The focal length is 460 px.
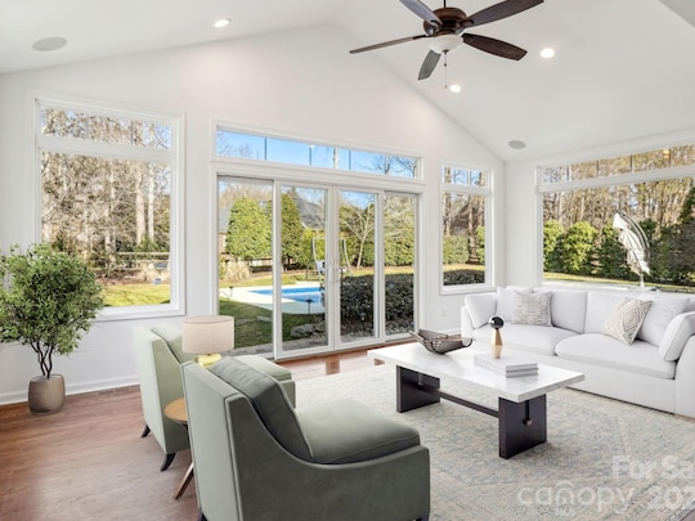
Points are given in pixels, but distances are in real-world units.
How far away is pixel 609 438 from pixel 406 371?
4.77 ft

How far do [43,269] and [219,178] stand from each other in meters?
2.05

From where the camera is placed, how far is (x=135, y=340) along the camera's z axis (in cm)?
312

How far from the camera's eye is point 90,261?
4386mm

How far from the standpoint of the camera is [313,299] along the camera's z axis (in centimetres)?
579

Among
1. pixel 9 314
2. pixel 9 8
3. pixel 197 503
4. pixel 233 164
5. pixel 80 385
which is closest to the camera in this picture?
pixel 197 503

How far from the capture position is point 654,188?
608cm

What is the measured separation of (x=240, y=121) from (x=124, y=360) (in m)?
2.78

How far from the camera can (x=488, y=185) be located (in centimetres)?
758

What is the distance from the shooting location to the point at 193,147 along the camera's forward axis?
4.77m

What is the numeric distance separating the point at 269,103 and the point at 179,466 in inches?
156

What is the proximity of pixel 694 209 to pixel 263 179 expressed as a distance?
17.1 feet

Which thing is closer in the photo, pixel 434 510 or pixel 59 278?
pixel 434 510

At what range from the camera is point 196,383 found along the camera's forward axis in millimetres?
1890

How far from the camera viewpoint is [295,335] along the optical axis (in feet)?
18.6

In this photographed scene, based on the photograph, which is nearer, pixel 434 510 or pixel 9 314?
pixel 434 510

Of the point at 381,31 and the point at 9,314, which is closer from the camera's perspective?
the point at 9,314

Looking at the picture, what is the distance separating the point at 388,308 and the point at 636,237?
344 cm

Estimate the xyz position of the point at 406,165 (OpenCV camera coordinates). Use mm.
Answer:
(833, -1361, 6600)

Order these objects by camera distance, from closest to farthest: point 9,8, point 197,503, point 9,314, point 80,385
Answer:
point 197,503, point 9,8, point 9,314, point 80,385

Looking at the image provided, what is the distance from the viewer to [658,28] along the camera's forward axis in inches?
175

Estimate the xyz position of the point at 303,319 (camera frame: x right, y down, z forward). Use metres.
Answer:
(-0.55, 0.73, 5.72)

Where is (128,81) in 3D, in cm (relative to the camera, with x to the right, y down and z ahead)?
(-213, -174, 440)
